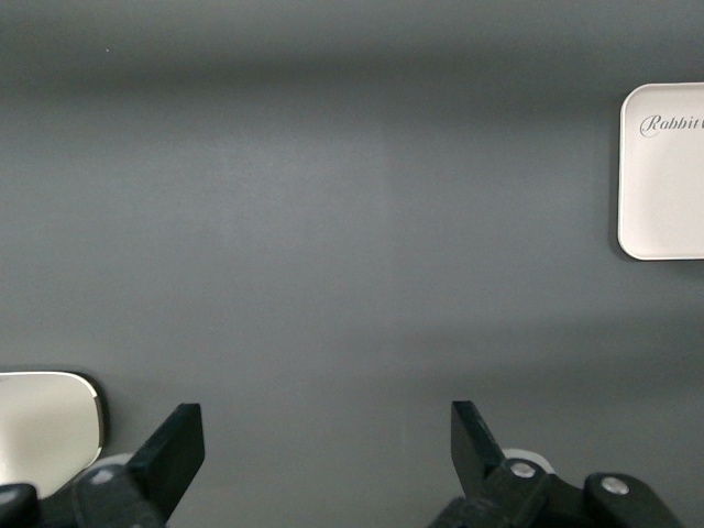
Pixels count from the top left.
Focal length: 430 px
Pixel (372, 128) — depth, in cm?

I'd say 54.7 cm.

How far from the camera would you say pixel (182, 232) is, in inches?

That's 22.0 in.

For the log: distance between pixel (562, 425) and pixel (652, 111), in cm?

It comes to 42.5 cm.

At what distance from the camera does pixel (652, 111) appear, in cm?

Roughly 54.1 cm from the viewpoint.

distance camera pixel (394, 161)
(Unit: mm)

It's about 549 mm away.

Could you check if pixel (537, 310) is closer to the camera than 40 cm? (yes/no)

no

